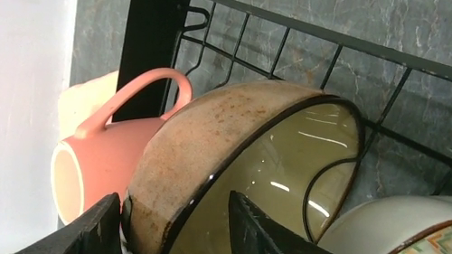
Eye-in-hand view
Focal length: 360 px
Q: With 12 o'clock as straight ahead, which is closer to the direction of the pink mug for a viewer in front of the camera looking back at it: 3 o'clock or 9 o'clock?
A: 3 o'clock.
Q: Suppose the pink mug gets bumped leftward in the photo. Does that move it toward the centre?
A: No.
